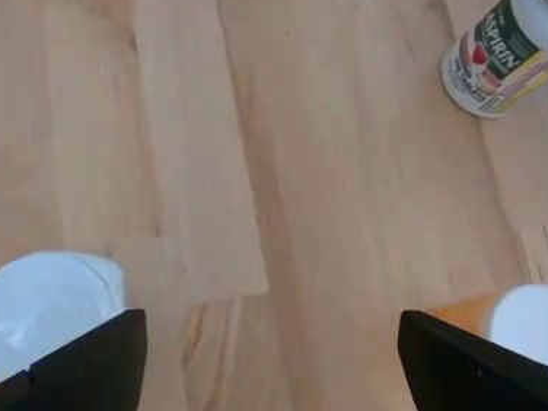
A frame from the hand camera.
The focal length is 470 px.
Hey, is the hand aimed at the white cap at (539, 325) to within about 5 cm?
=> nope
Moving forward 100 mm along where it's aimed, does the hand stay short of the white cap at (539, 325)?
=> nope
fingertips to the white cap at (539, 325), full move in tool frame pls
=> 10.0 cm right / 3.2 cm down / 5.4 cm forward
